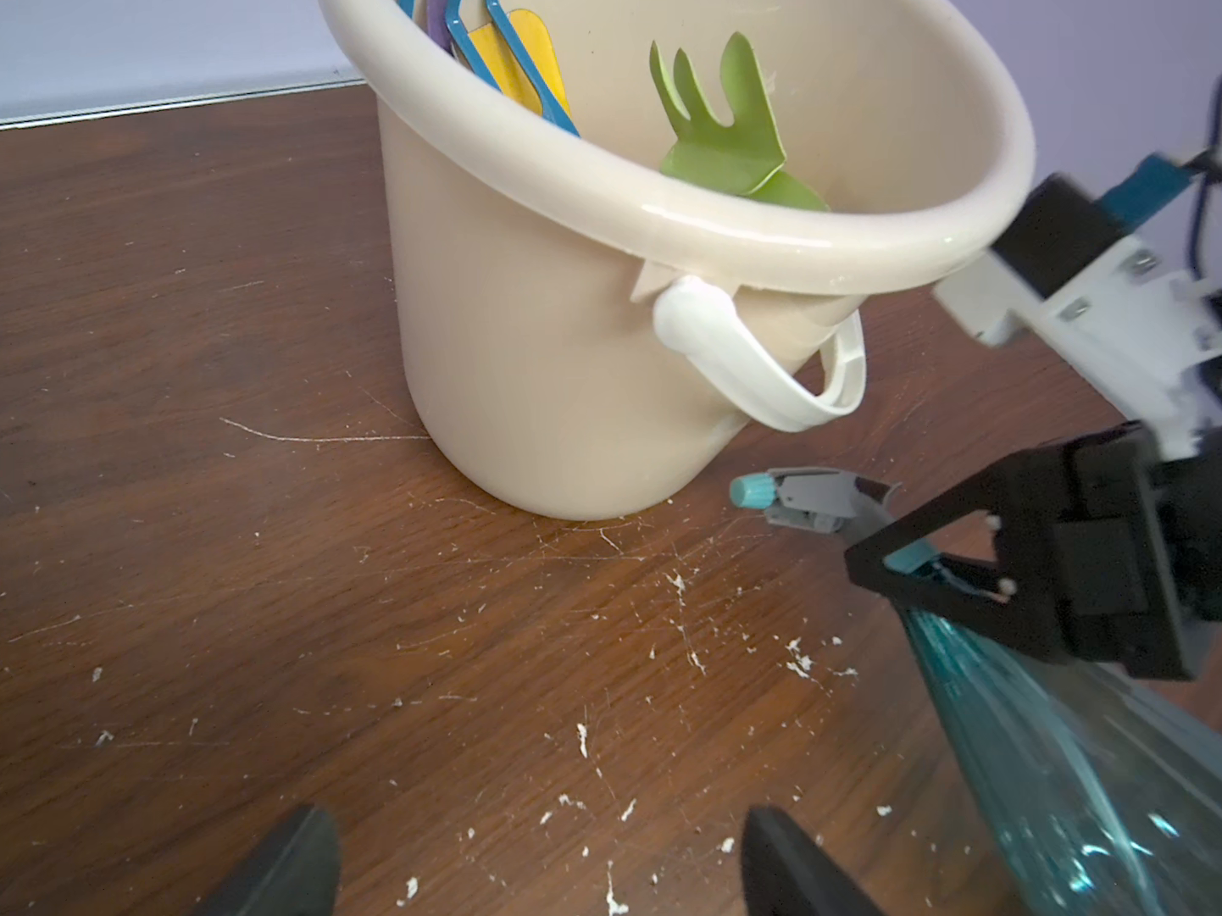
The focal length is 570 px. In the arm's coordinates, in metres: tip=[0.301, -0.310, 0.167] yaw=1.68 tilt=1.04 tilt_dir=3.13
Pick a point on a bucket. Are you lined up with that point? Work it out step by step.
Bucket: at (509, 338)
Going straight down, the gripper lands at: (450, 844)
Offset right in the picture: about -0.002 m
Offset up in the picture: about 0.124 m
Picture right, in the arm's axes = (cos(yaw), sin(yaw)) = (cos(1.68), sin(1.68)) = (-0.109, 0.994)
Picture up, in the arm's axes = (-sin(yaw), cos(yaw)) = (-0.994, -0.109)
Move = offset right * picture right + offset up * picture up = -0.002 * (-0.109, 0.994) + 0.124 * (-0.994, -0.109) = (-0.123, -0.016) m
Target = tip + move = (0.301, -0.310) + (-0.123, -0.016) = (0.178, -0.326) m
Length of the move = sqrt((-0.123)^2 + (-0.016)^2) = 0.124 m
Lined up (within 0.02 m)? 0.124 >= 0.02, so no
